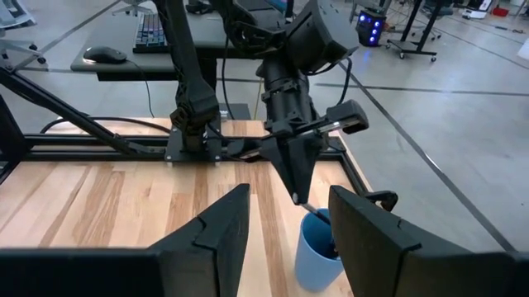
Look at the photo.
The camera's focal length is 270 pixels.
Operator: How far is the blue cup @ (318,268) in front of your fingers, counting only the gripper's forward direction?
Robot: 19.1 centimetres
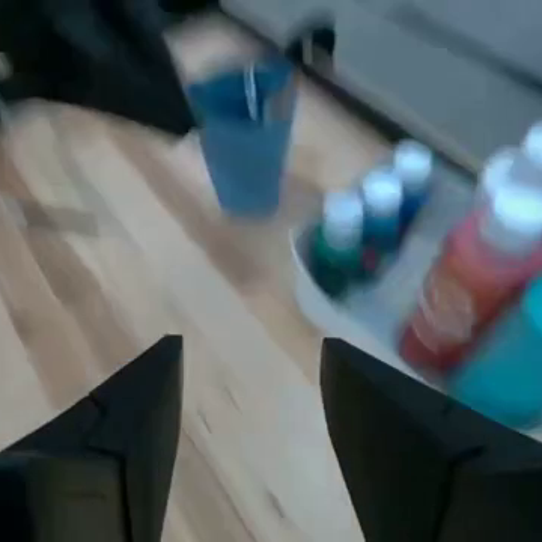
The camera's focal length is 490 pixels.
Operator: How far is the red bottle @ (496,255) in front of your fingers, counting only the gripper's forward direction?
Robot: 14.2 centimetres
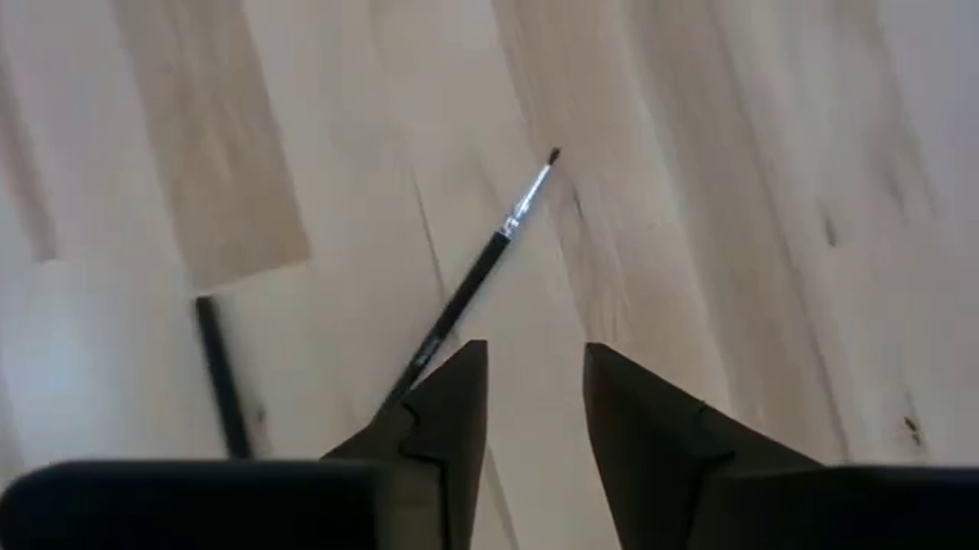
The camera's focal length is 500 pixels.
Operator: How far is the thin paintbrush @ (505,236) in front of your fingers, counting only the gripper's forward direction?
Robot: 8.0 centimetres
